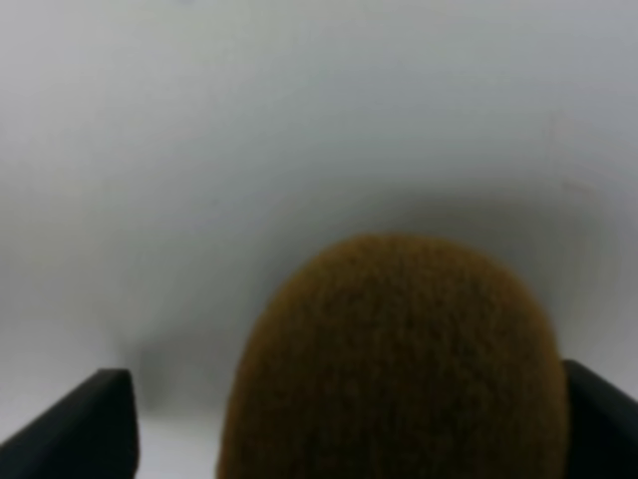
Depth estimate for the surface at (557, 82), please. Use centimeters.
11.5 centimeters
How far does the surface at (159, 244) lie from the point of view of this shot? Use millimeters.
125 millimeters
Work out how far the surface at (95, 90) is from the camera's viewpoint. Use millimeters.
113 millimeters
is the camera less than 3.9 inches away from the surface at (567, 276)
no
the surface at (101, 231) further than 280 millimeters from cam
no
